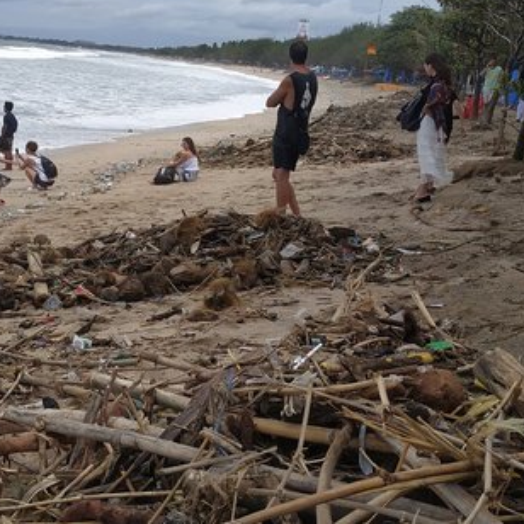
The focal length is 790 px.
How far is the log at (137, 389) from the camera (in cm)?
280.3
